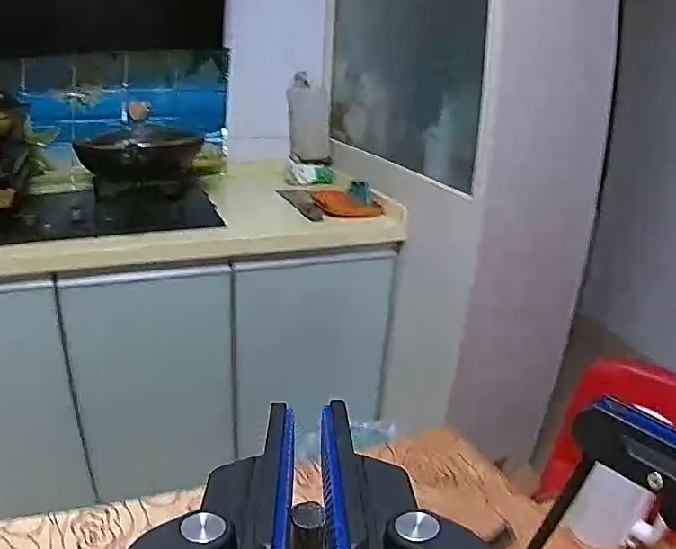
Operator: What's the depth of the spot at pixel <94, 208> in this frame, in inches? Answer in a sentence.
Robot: The estimated depth of the spot at pixel <94, 208> from the camera is 47.5 in.
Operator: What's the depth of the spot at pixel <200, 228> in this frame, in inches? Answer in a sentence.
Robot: The estimated depth of the spot at pixel <200, 228> from the camera is 44.9 in.
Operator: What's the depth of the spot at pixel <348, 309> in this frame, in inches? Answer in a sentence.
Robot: The estimated depth of the spot at pixel <348, 309> from the camera is 50.0 in.
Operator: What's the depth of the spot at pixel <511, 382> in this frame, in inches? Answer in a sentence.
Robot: The estimated depth of the spot at pixel <511, 382> from the camera is 46.2 in.
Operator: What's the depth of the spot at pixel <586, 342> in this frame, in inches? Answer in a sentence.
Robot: The estimated depth of the spot at pixel <586, 342> from the camera is 95.3 in.
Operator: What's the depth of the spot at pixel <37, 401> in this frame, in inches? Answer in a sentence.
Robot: The estimated depth of the spot at pixel <37, 401> from the camera is 41.6 in.
